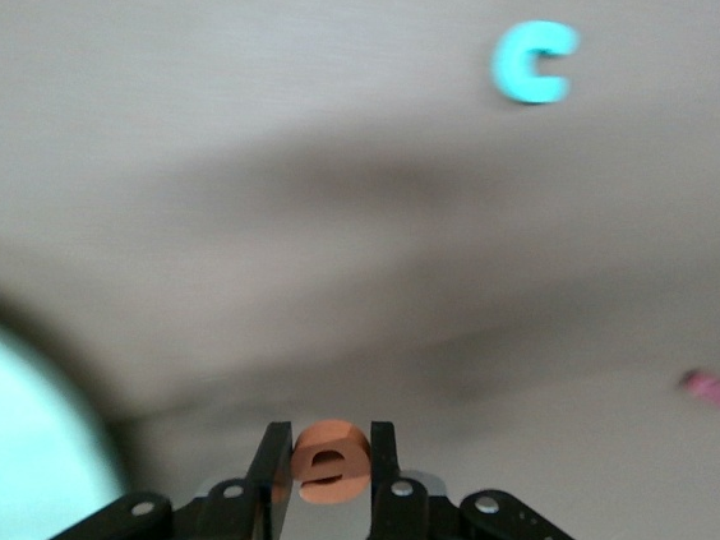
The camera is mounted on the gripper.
Prompt: please estimate depth for the spot at pixel (342, 446)
(A) 0.142 meters
(B) 0.081 meters
Response: A

Prompt: From where this photo was taken, how far away is the spot at pixel (656, 195)?
(A) 0.345 meters
(B) 0.174 meters
Response: B

Prompt: For the log: distance between the spot at pixel (18, 171) and the spot at pixel (613, 127)?
(A) 0.100 meters
(B) 0.049 meters
(C) 0.203 meters
Response: C

Prompt: Report the depth value at the spot at pixel (15, 340).
(A) 0.178 meters
(B) 0.112 meters
Response: A

Prompt: From the camera, how far is the spot at pixel (18, 171)?
(A) 0.089 meters
(B) 0.590 meters
(C) 0.167 meters
(D) 0.314 meters
Response: C

